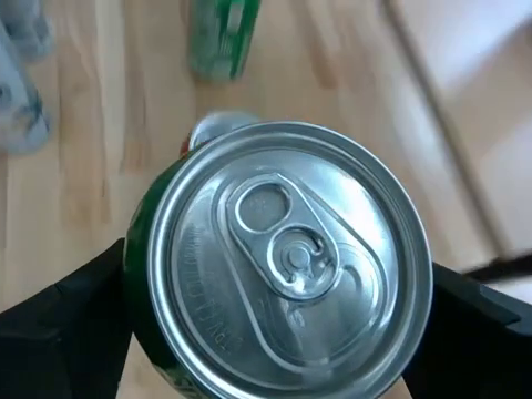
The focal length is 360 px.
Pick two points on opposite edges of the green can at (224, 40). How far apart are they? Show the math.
Real size ≈ 5.9 cm
Endpoints: (190, 40), (251, 40)
Size in the image = 251 - 190 = 61 px
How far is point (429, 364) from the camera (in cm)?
7.7
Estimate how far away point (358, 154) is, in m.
0.072
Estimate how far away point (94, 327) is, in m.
0.071
